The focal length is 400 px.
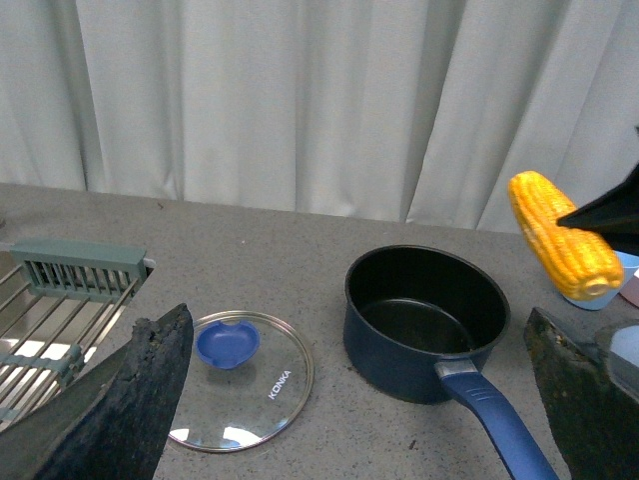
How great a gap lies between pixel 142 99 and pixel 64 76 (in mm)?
137

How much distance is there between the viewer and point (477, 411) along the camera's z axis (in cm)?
29.6

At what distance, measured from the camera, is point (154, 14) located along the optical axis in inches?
22.51

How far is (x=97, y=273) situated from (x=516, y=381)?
0.59 metres

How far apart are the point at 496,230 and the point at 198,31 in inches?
22.83

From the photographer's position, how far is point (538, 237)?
29.5 centimetres

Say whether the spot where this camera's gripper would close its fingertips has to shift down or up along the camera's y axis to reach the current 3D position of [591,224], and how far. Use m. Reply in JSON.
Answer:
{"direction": "up", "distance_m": 0.034}

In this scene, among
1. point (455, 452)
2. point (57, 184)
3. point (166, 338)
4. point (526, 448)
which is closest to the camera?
point (166, 338)

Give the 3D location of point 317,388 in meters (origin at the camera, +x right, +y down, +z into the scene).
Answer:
(-0.003, 0.147, 0.412)

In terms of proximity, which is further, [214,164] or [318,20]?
[214,164]

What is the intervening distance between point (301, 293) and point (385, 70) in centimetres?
33.6

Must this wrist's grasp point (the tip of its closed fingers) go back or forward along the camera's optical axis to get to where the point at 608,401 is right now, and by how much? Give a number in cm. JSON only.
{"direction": "back", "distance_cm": 2.9}

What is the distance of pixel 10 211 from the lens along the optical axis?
26.42 inches

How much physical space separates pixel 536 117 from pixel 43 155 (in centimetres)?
81.8

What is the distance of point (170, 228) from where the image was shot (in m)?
0.65

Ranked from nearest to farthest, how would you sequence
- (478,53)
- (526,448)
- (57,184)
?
(526,448) → (478,53) → (57,184)

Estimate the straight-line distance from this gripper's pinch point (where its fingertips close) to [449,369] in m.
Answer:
0.28

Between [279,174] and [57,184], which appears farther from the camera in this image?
[57,184]

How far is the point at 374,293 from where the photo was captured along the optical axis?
1.649 feet

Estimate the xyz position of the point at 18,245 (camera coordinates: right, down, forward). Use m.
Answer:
(-0.451, -0.001, 0.591)

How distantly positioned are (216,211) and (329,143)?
232 millimetres

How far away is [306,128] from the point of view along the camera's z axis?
2.109 feet

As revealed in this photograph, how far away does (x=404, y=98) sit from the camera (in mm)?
583

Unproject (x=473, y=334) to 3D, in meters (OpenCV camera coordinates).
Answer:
(0.181, 0.103, 0.465)

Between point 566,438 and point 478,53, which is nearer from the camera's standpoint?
point 566,438

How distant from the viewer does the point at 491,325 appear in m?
0.43

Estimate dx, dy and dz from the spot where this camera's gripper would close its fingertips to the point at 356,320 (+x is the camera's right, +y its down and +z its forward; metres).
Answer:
(0.027, 0.055, 0.291)
